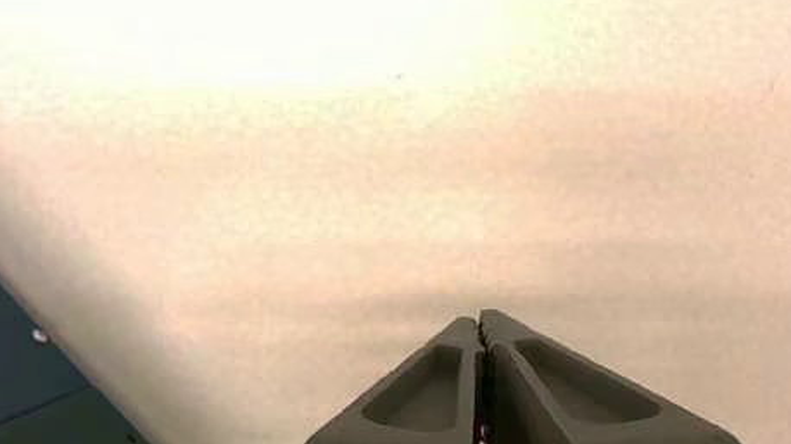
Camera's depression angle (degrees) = 87
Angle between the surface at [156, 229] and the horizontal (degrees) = 0
